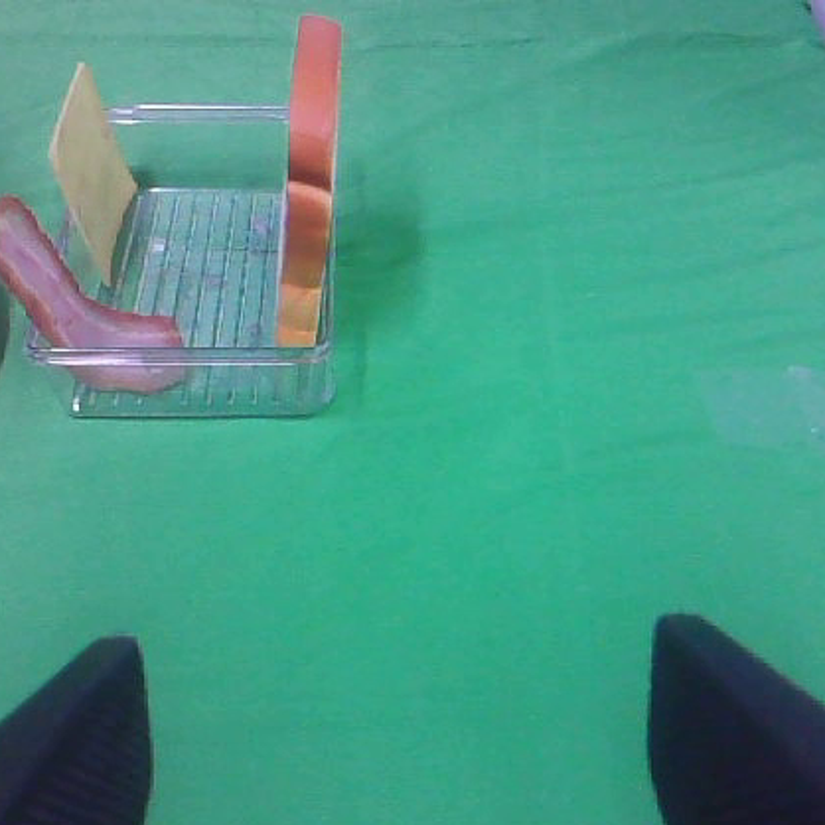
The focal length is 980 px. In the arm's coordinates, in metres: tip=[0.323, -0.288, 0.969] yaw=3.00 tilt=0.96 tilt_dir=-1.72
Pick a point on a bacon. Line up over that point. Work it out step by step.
Bacon: at (72, 320)
Spot straight below the gripper: below the image
Offset right in the image ~ -0.130 m
Offset up in the image ~ 0.255 m
Image right, in the arm's axes = (cos(yaw), sin(yaw)) = (cos(3.00), sin(3.00)) = (-0.990, 0.141)
Image up, in the arm's axes = (-sin(yaw), cos(yaw)) = (-0.141, -0.990)
Move = offset right * image right + offset up * image up = -0.130 * (-0.990, 0.141) + 0.255 * (-0.141, -0.990) = (0.093, -0.271) m
Goal = tip + move = (0.323, -0.288) + (0.093, -0.271) = (0.416, -0.559) m
Distance to move = sqrt(0.093**2 + (-0.271)**2) = 0.287 m
Lined up already (within 0.02 m)? 0.287 >= 0.02, so no
